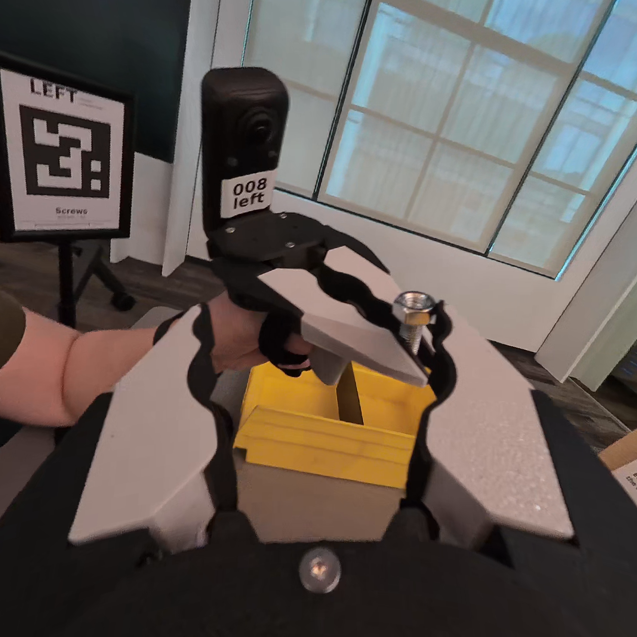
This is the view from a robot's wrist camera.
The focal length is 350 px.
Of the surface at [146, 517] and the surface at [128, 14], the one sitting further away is the surface at [128, 14].
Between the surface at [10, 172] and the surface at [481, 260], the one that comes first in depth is the surface at [10, 172].
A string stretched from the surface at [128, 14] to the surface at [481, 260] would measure 275.2 cm.
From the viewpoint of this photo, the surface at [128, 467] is 6.9 cm away.
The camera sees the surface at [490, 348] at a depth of 10.1 cm.
